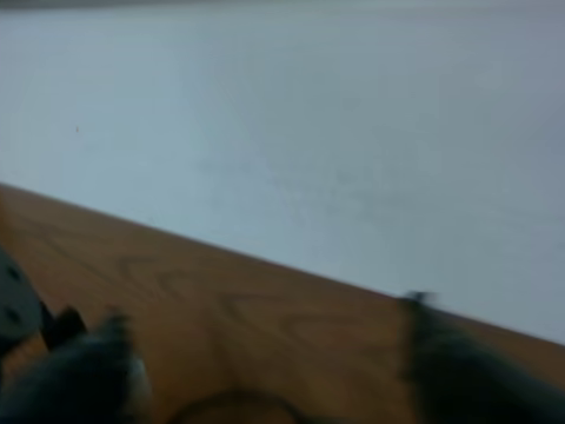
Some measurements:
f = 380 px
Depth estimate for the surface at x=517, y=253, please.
44.4cm.
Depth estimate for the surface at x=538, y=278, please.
44.7cm.
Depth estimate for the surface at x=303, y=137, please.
49.0cm.
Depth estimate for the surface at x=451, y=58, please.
38.8cm.
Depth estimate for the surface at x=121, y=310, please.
51.1cm.
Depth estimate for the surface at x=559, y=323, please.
46.0cm.
